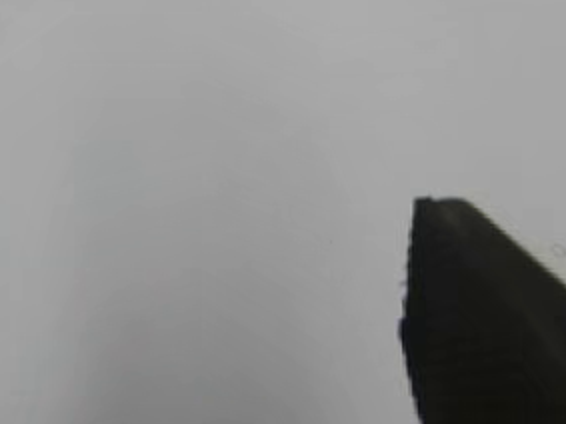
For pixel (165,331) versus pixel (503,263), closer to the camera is pixel (503,263).
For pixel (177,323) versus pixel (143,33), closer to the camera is pixel (177,323).
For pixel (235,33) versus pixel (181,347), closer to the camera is pixel (181,347).
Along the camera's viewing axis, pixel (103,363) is 36 centimeters out.
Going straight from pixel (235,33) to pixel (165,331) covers 14 centimeters.
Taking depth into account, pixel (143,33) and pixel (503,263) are 34 centimeters apart.
